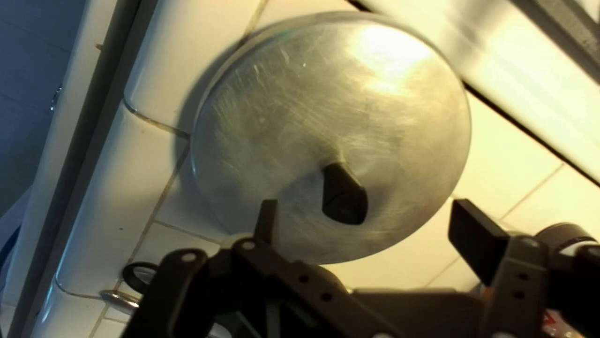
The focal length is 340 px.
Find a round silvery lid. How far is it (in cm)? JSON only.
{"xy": [334, 99], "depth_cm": 16.5}
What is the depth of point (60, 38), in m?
0.995
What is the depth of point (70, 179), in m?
0.261
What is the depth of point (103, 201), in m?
0.208
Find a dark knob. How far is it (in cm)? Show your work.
Pixel: (344, 193)
Edge pixels: (322, 192), (366, 194)
Size in the image = sqrt((366 - 322)**2 + (194 - 192)**2) = 44 px
Physical size ~ 2.1 cm
Distance from the camera = focal length * physical size / size in the image = 340 * 2.1 / 44 = 16.2 cm
